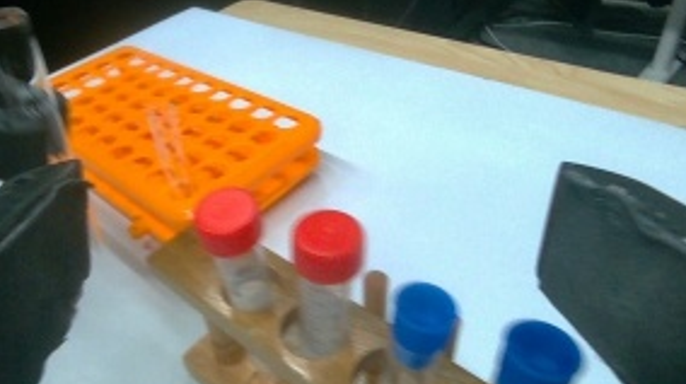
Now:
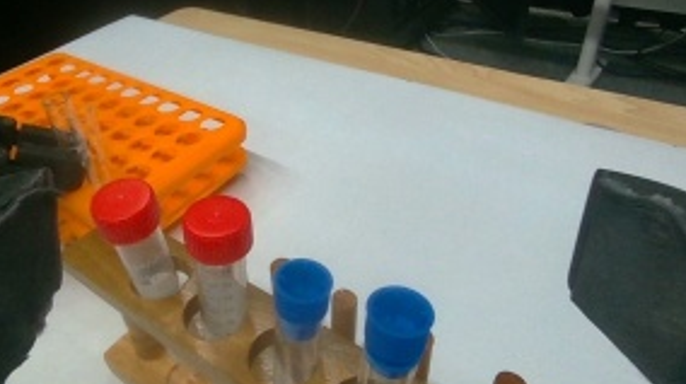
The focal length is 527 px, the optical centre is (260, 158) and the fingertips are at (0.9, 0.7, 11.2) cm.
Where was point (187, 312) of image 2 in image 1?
[283, 327]
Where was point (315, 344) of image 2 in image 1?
[428, 372]
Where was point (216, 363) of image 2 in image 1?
[316, 382]
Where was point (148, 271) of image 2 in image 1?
[243, 282]
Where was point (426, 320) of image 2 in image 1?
[571, 362]
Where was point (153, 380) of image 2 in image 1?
out of view
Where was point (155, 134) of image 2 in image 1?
[228, 131]
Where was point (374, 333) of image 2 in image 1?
[510, 370]
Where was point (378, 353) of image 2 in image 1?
out of view
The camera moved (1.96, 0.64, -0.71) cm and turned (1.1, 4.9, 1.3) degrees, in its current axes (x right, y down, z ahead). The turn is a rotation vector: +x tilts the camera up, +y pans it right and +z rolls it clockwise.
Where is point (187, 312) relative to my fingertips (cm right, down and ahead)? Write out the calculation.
Match in image 1: (283, 327)
Lens distortion: small
Corrected for the turn = (283, 327) rotated by (-1.1, -4.9, -1.3) degrees = (242, 338)
Disparity in x = 242 - 187 = 55 px
Pixels from centre = 242 - 260 = -18 px
Depth = (focal length * move right - pixels from centre * move ahead) / disparity = (527 * 1.96 - (-18) * (-0.71)) / 55 = (1032.92 - 12.78) / 55 = 1020.14 / 55 = 18.5 cm
Right of the camera = (x - centre x) * depth / focal length = (187 - 260) * 18.5 / 527 = -2.6 cm
Down from the camera = (y - centre y) * depth / focal length = (312 - 158) * 18.5 / 527 = 5.4 cm
From the fingertips = (right, down, depth) - fingertips = (-2.6, 5.4, 18.5) - (0.9, 0.7, 11.2) = (-3.5, 4.7, 7.3) cm
Would closing now pinch that exact spot? no
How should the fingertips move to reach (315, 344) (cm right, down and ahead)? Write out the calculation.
Match in image 1: (428, 372)
Lens distortion: small
Corrected for the turn = (428, 372) rotated by (-1.1, -4.9, -1.3) degrees = (385, 375)
Disparity in x = 385 - 315 = 70 px
Pixels from centre = 385 - 260 = 125 px
Depth = (focal length * move right - pixels from centre * move ahead) / disparity = (527 * 1.96 - 125 * (-0.71)) / 70 = (1032.92 - (-88.75)) / 70 = 1121.67 / 70 = 16.0 cm
Right of the camera = (x - centre x) * depth / focal length = (315 - 260) * 16.0 / 527 = 1.7 cm
Down from the camera = (y - centre y) * depth / focal length = (344 - 158) * 16.0 / 527 = 5.6 cm
From the fingertips = (right, down, depth) - fingertips = (1.7, 5.6, 16.0) - (0.9, 0.7, 11.2) = (0.8, 4.9, 4.8) cm
Would closing now pinch that exact spot? no
